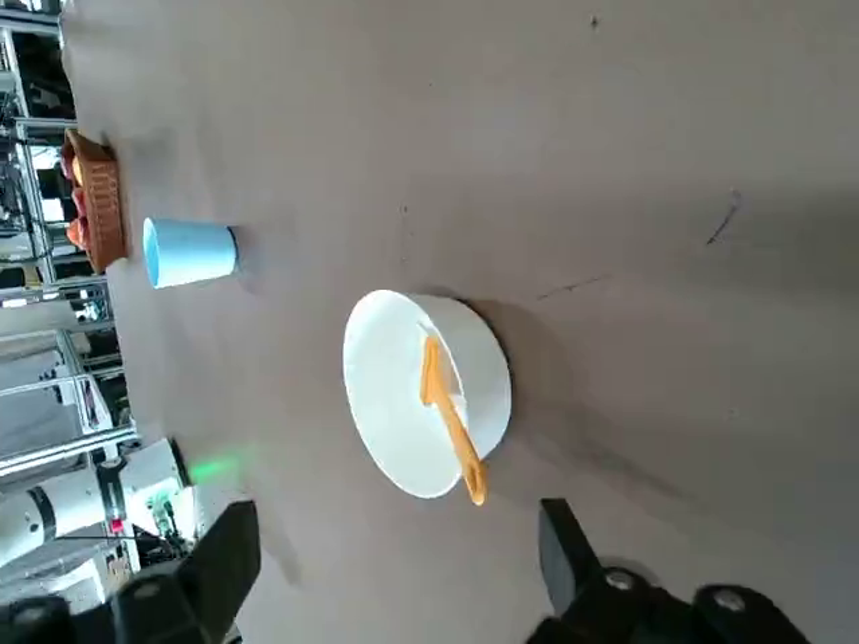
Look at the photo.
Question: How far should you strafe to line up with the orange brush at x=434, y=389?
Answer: 0.4in right, roughly.

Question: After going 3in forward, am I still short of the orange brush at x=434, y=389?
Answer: Yes.

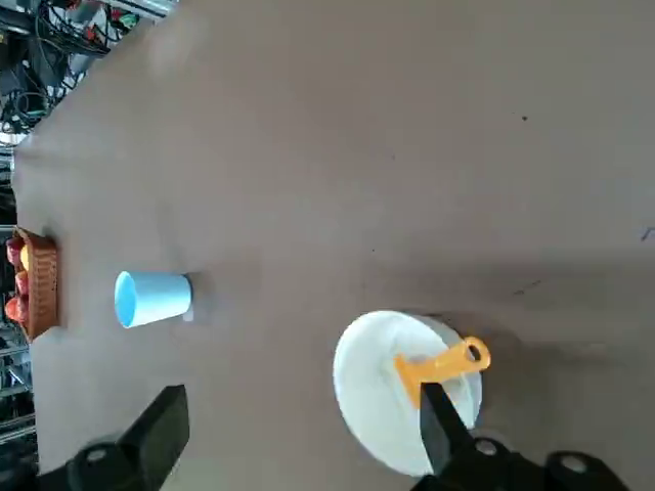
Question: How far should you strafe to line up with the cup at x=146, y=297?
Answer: 9.0in left, roughly.

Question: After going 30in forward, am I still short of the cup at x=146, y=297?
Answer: No.

